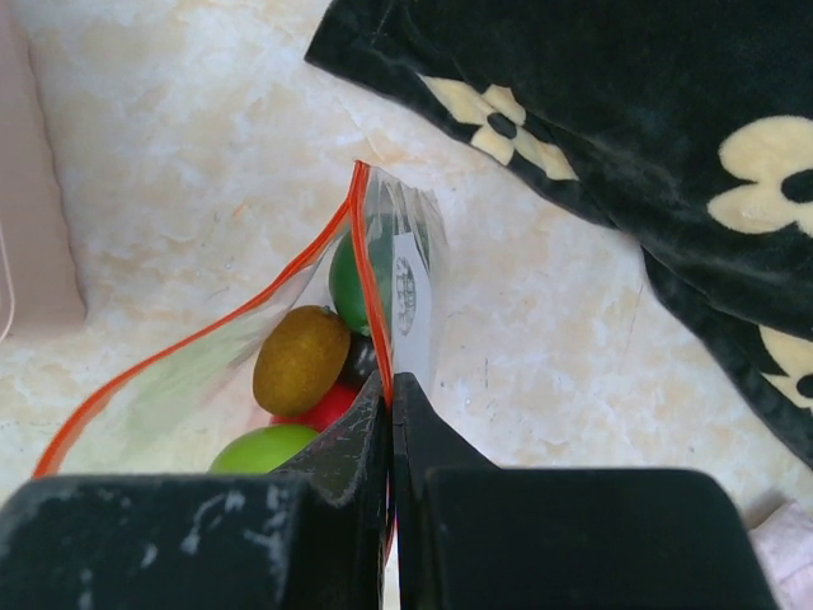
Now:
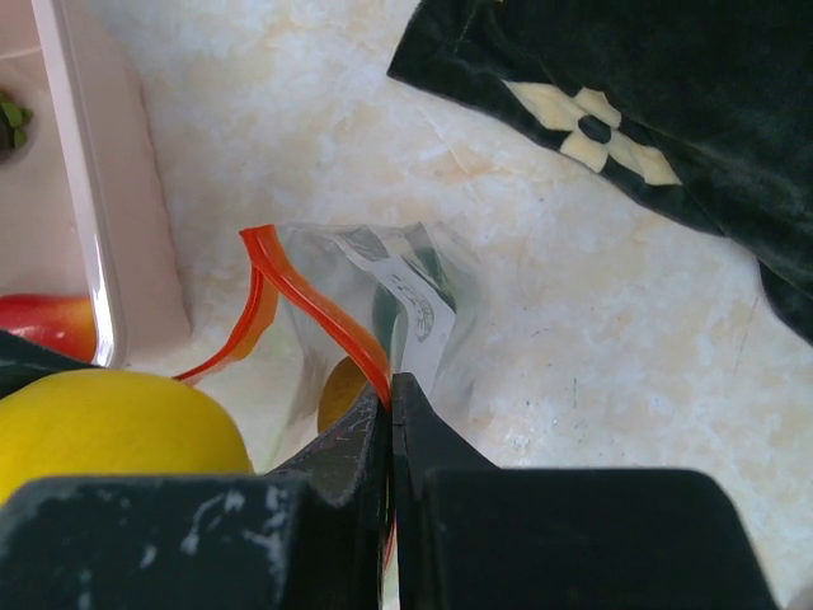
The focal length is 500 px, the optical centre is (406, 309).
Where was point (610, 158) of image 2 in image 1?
[516, 152]
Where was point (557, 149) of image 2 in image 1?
[468, 142]
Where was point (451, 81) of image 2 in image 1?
[368, 71]
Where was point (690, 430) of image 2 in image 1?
[589, 405]
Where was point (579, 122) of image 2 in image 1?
[488, 118]
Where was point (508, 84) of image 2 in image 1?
[423, 78]
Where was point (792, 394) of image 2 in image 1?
[672, 370]
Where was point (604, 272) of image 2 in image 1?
[511, 259]
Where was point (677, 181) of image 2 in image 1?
[575, 176]
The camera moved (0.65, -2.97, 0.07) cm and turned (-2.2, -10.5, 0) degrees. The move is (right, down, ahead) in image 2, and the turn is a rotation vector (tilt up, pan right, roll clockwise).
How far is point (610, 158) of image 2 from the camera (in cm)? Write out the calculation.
Match in image 1: (516, 152)
Lens distortion: small
Without the rotation = (516, 152) rotated by (2.2, 10.5, 0) degrees = (620, 120)
Parallax in y = 120 - 158 = -38 px
Pixels from centre = 120 - 309 = -189 px
Depth = (focal length · move down - pixels from centre · move ahead) / parallax = (500 · (-2.97) - (-189) · 0.07) / (-38) = (-1485 - (-13.23)) / (-38) = -1471.77 / (-38) = 38.7 cm
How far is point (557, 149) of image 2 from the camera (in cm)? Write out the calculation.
Match in image 1: (468, 142)
Lens distortion: small
Without the rotation = (468, 142) rotated by (2.2, 10.5, 0) degrees = (566, 113)
Parallax in y = 113 - 149 = -36 px
Pixels from centre = 113 - 309 = -196 px
Depth = (focal length · move down - pixels from centre · move ahead) / parallax = (500 · (-2.97) - (-196) · 0.07) / (-36) = (-1485 - (-13.72)) / (-36) = -1471.28 / (-36) = 40.9 cm
